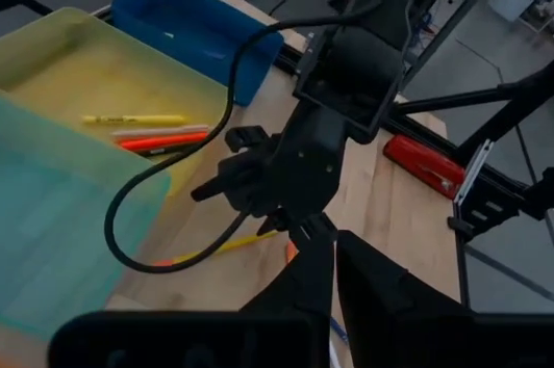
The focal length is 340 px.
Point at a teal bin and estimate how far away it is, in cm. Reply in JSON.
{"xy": [51, 175], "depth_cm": 37.9}
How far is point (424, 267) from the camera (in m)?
0.56
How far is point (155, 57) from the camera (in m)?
0.51
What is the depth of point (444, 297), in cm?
6.3
